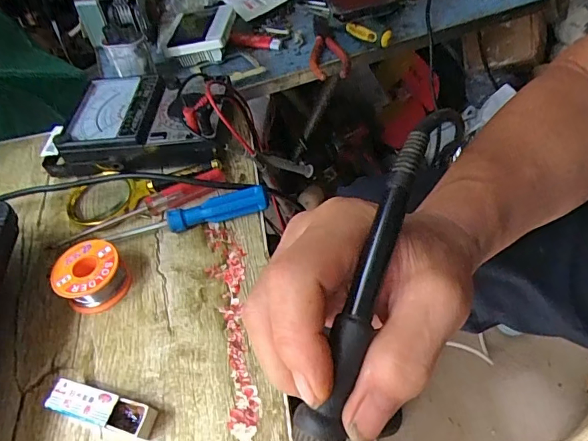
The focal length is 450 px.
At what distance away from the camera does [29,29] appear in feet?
2.585

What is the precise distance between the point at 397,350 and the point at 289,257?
5.5 centimetres

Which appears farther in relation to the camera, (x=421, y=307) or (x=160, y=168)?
(x=160, y=168)

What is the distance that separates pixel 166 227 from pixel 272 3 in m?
0.432

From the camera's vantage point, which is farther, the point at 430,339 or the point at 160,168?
the point at 160,168

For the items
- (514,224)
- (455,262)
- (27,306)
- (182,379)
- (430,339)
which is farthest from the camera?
(27,306)

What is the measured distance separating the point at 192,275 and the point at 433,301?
0.798 feet

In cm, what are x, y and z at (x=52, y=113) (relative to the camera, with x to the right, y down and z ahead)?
(-32.4, -14.3, 59.9)

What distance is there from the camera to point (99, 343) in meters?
0.349

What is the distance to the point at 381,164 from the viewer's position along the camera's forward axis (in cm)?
88.5

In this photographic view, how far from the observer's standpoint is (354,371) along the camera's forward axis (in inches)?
6.95

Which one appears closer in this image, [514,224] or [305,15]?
[514,224]

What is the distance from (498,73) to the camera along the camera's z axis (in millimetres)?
879

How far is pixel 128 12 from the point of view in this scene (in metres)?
0.625

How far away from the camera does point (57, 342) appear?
353 millimetres

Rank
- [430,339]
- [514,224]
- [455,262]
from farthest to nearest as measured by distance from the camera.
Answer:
[514,224] → [455,262] → [430,339]

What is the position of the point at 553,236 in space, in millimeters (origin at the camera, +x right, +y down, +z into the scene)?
(193, 12, 333)

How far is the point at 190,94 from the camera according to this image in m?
0.479

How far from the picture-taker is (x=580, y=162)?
29.8cm

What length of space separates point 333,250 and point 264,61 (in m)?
0.489

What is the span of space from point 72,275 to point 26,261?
0.318ft

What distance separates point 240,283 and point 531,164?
23.0 cm

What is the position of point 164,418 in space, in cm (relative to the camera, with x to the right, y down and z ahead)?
(-8.8, 13.6, 30.6)
